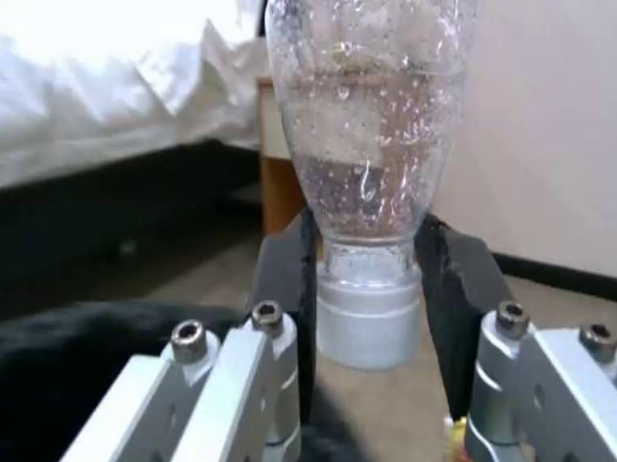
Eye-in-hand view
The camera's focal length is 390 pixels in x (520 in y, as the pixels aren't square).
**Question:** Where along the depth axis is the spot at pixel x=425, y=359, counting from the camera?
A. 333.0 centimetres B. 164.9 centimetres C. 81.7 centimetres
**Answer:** C.

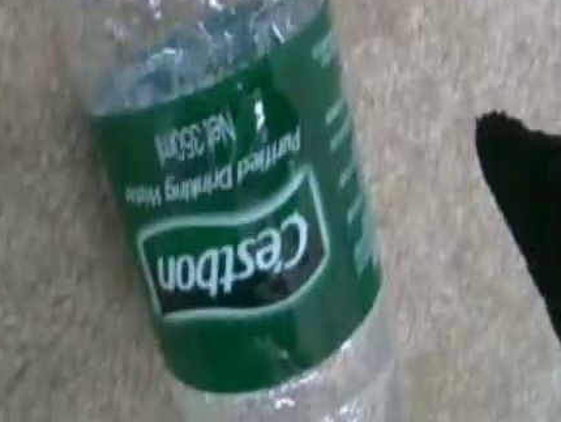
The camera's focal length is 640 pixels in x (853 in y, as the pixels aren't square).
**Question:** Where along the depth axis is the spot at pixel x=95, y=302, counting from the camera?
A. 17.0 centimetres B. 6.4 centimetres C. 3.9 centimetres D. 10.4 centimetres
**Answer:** A.

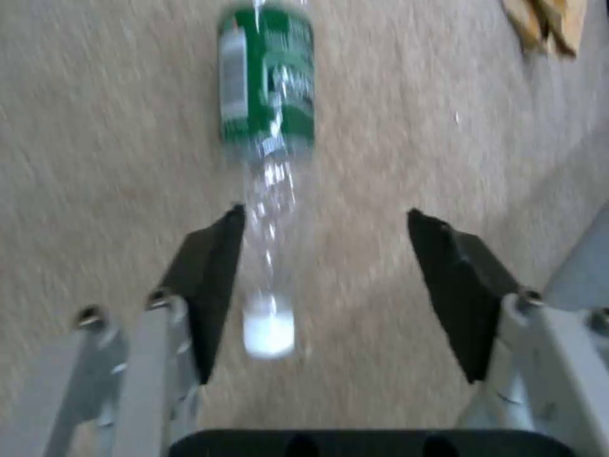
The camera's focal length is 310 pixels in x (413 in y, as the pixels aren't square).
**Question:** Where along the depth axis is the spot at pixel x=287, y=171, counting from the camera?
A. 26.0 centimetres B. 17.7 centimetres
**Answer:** B.

